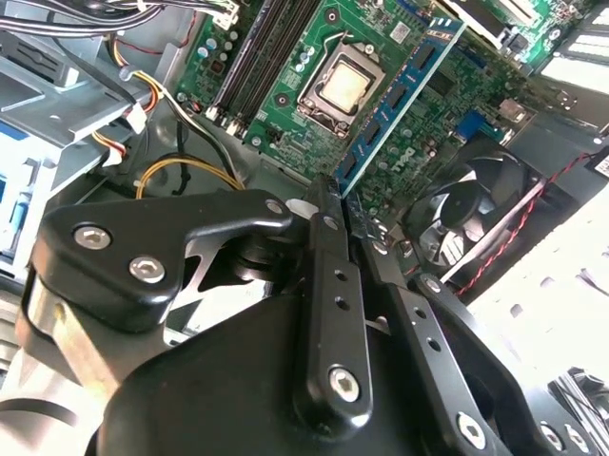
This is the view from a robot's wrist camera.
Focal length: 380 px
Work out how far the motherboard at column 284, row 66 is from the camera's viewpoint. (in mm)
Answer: 306 mm.
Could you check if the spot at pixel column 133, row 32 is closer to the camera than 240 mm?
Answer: No.
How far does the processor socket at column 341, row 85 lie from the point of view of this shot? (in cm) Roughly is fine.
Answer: 31 cm.
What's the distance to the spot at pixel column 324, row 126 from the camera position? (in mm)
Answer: 327 mm.
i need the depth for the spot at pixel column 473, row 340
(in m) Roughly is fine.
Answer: 0.10 m.
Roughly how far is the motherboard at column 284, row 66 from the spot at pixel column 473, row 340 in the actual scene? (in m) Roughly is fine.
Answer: 0.27 m.
